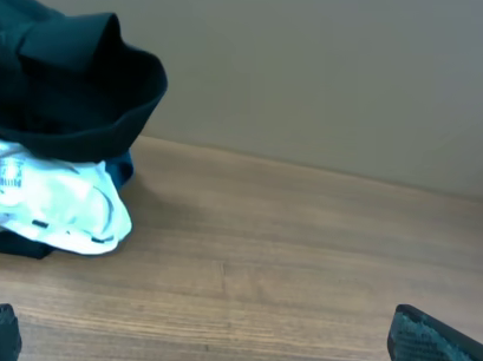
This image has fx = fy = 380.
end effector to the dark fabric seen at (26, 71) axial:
23 centimetres
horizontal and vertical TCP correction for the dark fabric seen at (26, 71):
left: 14 centimetres, then up: 2 centimetres
